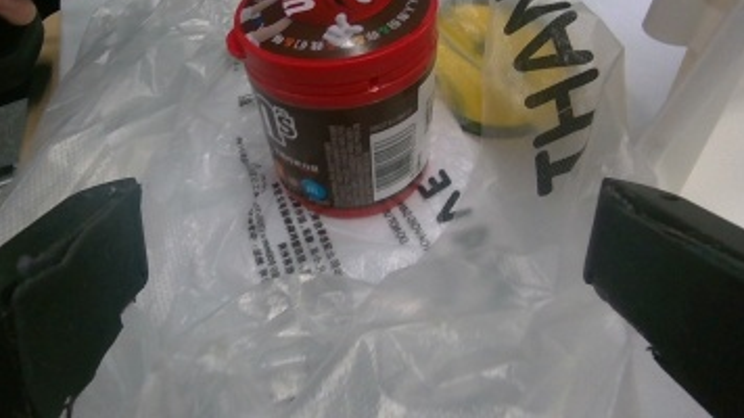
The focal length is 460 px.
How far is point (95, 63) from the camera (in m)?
0.222
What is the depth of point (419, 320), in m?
0.116
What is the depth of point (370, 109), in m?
0.134
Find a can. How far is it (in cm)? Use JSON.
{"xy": [333, 34], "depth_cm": 12.7}
